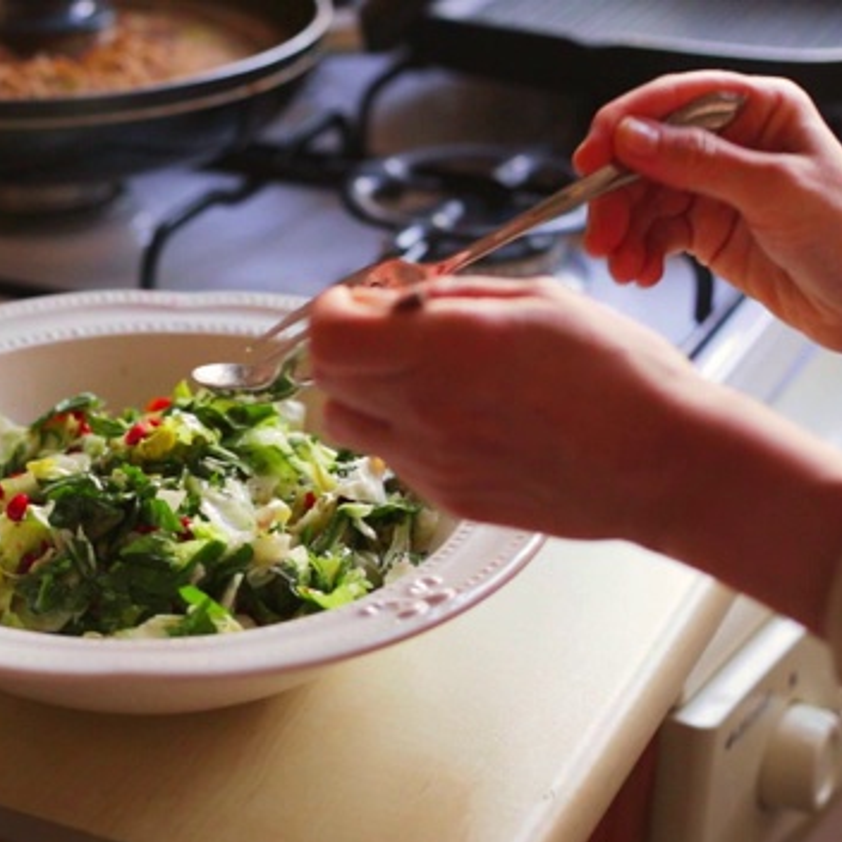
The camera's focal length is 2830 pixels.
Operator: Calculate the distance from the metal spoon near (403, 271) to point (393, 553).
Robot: 9.3 cm.
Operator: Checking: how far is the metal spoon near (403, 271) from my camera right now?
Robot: 90.2 cm.
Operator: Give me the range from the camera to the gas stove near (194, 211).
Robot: 116.3 cm.
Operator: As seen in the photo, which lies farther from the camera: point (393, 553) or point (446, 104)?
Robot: Point (446, 104).
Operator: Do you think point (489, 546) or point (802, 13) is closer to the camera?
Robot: Point (489, 546).
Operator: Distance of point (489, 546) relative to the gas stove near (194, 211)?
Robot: 32.2 cm.
